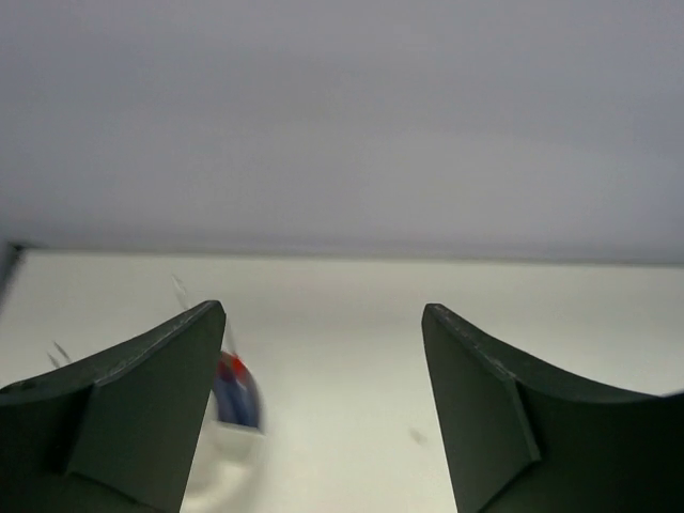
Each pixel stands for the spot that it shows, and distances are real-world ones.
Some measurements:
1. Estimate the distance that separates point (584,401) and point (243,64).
Approximately 43.5 cm.
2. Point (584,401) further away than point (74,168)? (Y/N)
N.
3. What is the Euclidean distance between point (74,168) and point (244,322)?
Approximately 27.1 cm.
